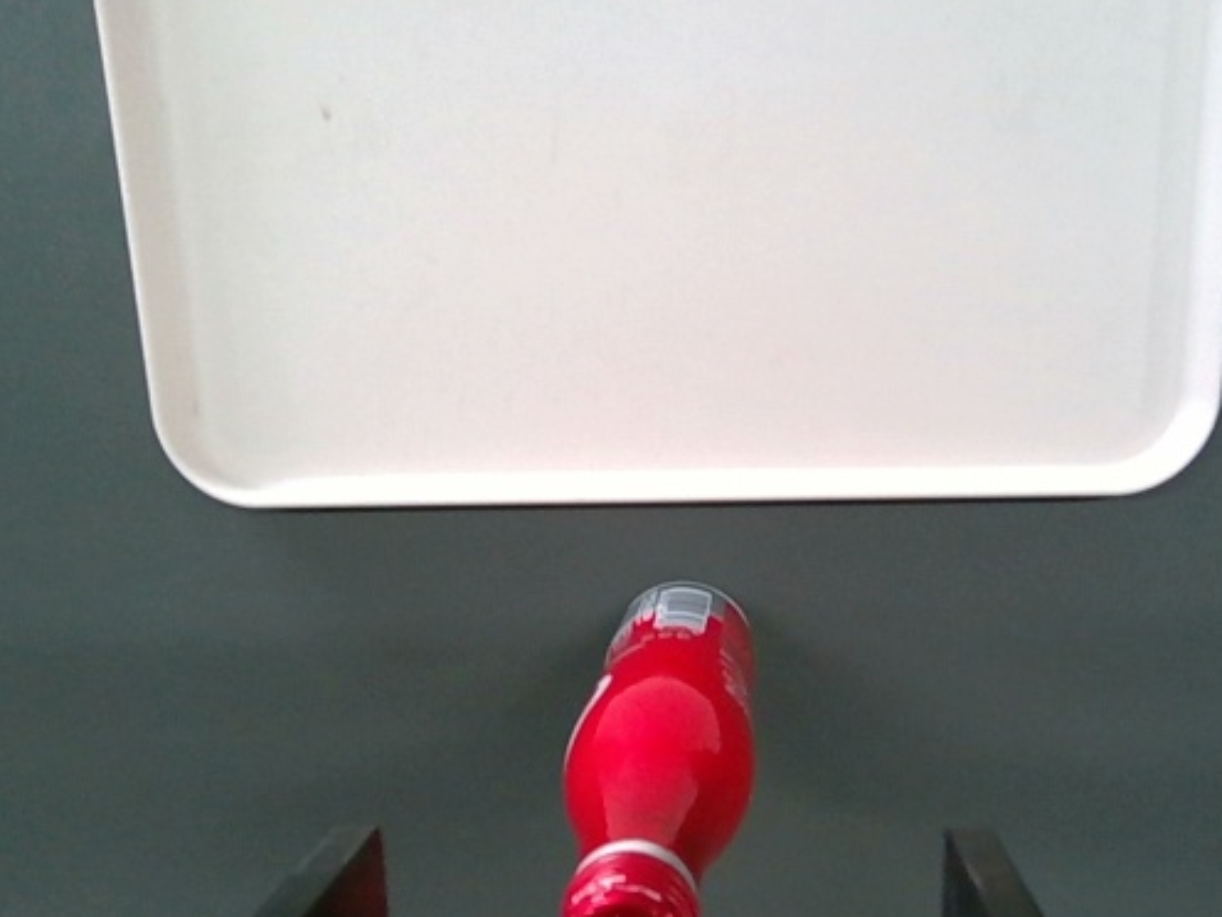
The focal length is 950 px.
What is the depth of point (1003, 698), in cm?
36.6
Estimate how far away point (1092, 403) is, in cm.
34.3
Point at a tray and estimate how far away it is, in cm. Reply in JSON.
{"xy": [523, 215], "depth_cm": 33.2}
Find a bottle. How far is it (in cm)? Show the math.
Location: (661, 765)
Edges: (566, 793), (748, 803)
Size in the image = sqrt((748 - 566)**2 + (803 - 793)**2) = 182 px
Real size ~ 4.8 cm
Depth = focal length * real size / size in the image = 950 * 4.8 / 182 = 25.1 cm
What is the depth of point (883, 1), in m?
0.317
